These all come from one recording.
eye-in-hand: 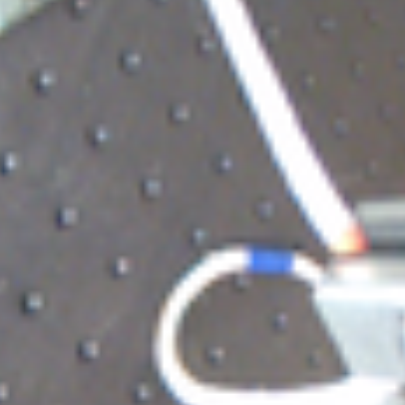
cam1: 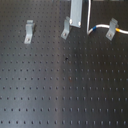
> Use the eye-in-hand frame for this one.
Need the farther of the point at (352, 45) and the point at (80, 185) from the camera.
the point at (352, 45)
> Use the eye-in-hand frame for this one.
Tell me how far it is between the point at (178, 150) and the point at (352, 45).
approx. 108 mm
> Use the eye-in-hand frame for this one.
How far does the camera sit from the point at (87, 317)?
approx. 248 mm
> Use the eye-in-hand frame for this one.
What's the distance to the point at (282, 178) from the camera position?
approx. 306 mm
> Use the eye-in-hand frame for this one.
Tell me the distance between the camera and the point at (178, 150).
approx. 273 mm
